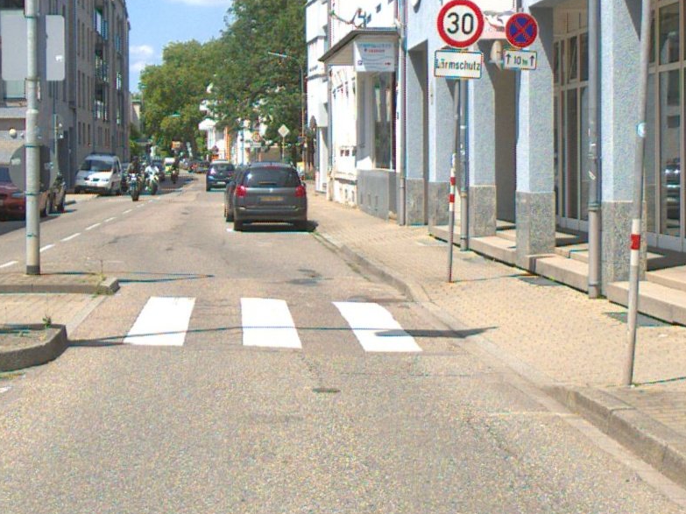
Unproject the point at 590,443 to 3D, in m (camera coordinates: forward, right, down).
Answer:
(7.88, 1.37, 0.98)

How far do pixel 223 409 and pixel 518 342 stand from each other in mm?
4278

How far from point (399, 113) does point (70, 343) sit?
20225mm

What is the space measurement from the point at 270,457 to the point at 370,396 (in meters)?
2.05

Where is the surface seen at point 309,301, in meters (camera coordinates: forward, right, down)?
(15.89, -0.38, 0.47)

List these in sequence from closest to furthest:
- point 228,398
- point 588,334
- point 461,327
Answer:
point 228,398
point 588,334
point 461,327

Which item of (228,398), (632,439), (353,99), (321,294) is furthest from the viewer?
(353,99)

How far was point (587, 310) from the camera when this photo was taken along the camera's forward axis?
14305 mm

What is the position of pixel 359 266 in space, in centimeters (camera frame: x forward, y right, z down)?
(2198, 26, 13)

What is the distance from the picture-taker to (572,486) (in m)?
6.90

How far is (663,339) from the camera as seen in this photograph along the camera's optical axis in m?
11.9

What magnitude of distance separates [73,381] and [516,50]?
8813 millimetres

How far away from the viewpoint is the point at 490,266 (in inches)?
770

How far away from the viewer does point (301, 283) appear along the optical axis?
18377 millimetres

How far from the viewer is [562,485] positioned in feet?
22.8

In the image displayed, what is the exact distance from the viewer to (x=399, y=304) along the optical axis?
15930 mm

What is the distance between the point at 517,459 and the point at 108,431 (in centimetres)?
232

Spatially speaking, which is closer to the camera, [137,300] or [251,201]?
[137,300]

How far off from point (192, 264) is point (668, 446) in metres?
14.4

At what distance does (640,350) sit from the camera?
37.4 feet

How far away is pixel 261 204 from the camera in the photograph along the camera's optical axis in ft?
103

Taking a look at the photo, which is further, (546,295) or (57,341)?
(546,295)

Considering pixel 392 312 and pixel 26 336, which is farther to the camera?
pixel 392 312
